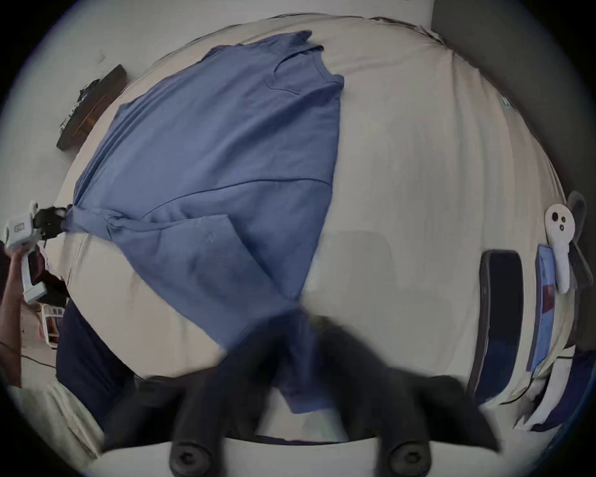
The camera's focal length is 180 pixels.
the point at [175, 128] depth (from camera) = 17.8 centimetres.
the point at [306, 229]–the point at [437, 221] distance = 11.0 centimetres.
depth to the point at [356, 158] = 14.3 centimetres.
